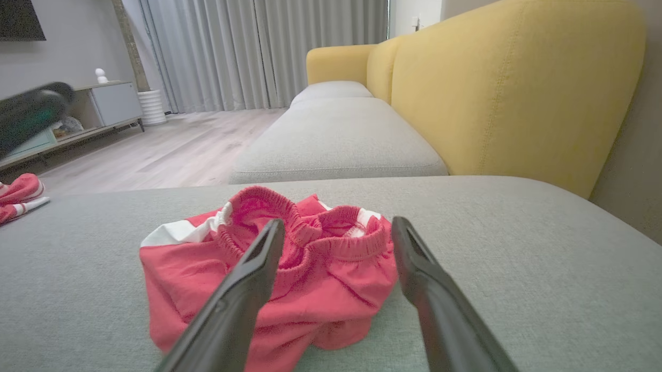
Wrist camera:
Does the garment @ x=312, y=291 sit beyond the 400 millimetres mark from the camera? No
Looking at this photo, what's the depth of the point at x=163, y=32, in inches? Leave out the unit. 131.8
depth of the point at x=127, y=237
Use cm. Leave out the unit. 31.3
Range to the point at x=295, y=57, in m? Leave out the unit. 3.444
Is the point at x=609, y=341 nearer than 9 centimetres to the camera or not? No
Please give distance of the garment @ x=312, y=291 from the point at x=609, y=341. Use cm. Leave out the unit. 22.3
